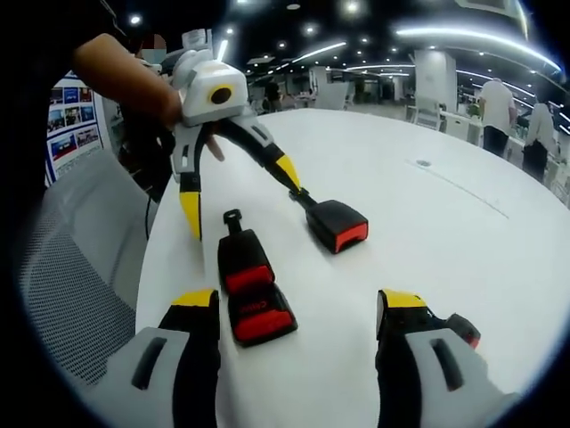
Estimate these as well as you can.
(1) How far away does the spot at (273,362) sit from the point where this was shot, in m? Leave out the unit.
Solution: 0.12
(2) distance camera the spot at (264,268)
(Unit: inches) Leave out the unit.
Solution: 7
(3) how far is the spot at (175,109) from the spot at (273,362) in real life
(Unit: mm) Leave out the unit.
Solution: 286
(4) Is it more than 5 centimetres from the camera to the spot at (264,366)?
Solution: yes
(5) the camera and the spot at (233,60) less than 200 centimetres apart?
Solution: no
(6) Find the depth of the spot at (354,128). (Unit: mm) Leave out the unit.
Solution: 743
